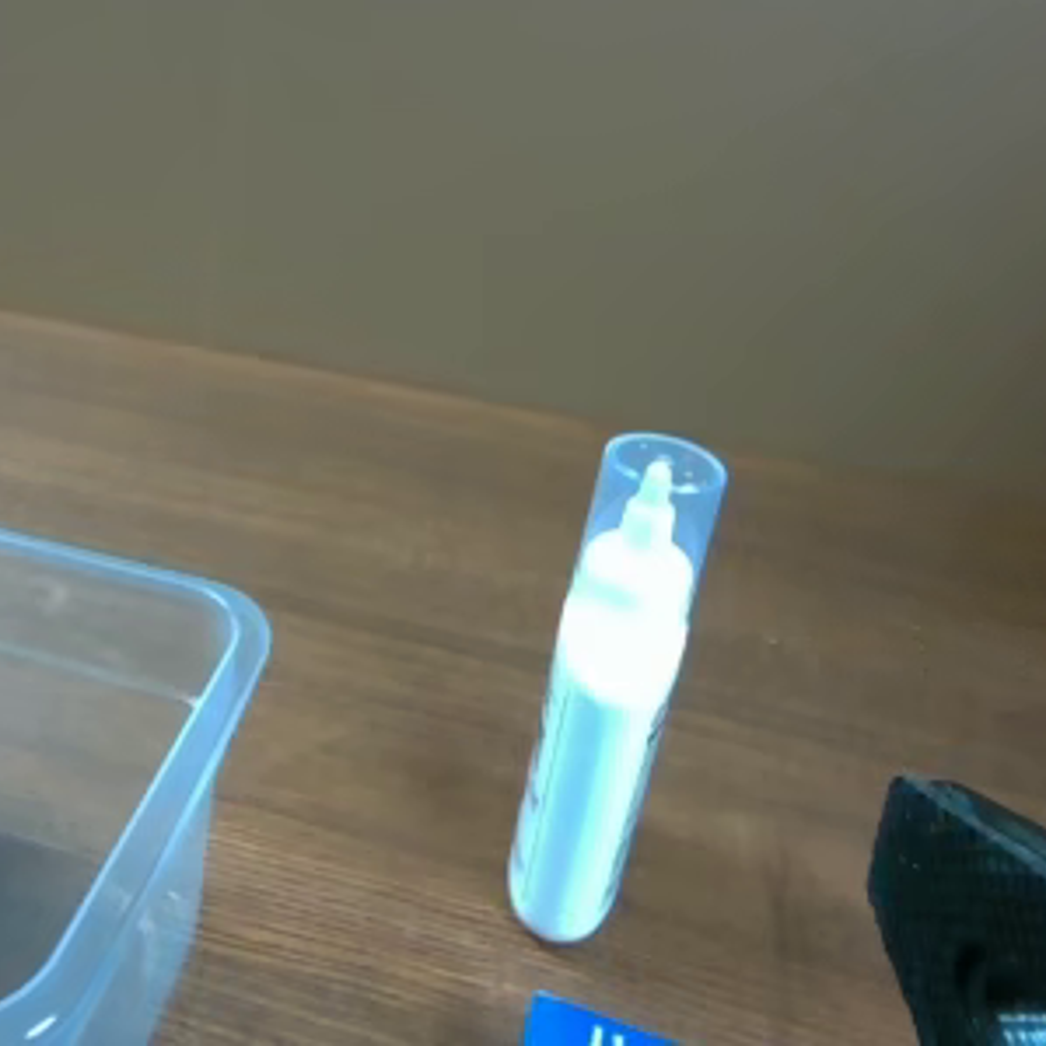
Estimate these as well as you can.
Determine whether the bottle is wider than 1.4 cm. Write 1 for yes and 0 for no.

1

